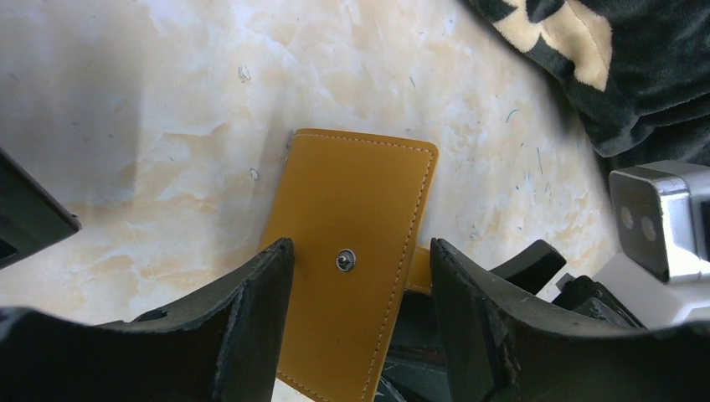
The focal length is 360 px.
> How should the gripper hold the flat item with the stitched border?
Gently, by its side edges.
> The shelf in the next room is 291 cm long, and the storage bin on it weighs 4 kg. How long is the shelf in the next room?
The shelf in the next room is 291 cm long.
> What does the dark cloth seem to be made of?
It seems to be made of a soft, fuzzy fleece or plush fabric.
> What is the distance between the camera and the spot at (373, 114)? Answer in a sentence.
In this image, the depth of the spot at (373, 114) is roughly 21.2 centimeters.
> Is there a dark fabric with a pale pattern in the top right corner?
Yes, there is.
